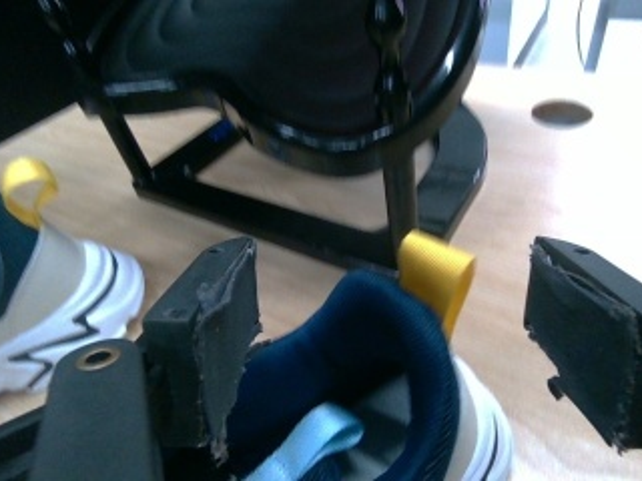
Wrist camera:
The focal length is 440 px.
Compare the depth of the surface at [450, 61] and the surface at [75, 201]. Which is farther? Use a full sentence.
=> Out of the surface at [450, 61] and the surface at [75, 201], the one further from the camera is the surface at [75, 201].
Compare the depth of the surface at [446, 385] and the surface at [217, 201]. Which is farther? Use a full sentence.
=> Out of the surface at [446, 385] and the surface at [217, 201], the one further from the camera is the surface at [217, 201].
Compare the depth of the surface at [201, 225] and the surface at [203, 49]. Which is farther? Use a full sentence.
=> Out of the surface at [201, 225] and the surface at [203, 49], the one further from the camera is the surface at [201, 225].
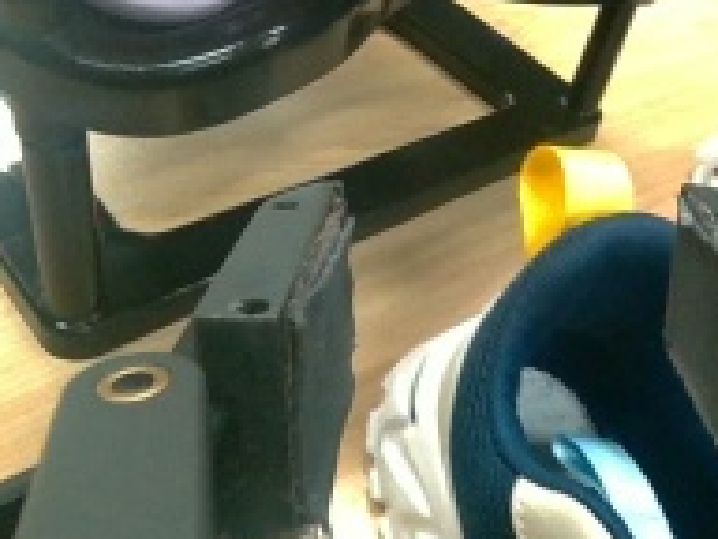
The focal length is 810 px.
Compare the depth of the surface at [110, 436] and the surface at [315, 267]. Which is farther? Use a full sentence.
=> Out of the surface at [110, 436] and the surface at [315, 267], the one further from the camera is the surface at [315, 267].
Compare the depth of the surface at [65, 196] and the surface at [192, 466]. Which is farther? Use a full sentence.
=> Out of the surface at [65, 196] and the surface at [192, 466], the one further from the camera is the surface at [65, 196].
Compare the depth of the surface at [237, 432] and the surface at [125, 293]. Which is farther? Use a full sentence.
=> Out of the surface at [237, 432] and the surface at [125, 293], the one further from the camera is the surface at [125, 293].
